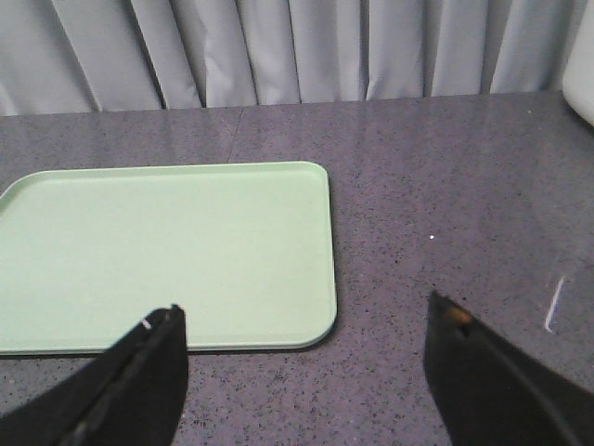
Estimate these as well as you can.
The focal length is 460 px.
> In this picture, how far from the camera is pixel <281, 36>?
0.666 m
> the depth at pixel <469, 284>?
0.397 m
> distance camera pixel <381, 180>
0.533 m
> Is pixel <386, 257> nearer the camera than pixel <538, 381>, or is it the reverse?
Pixel <538, 381>
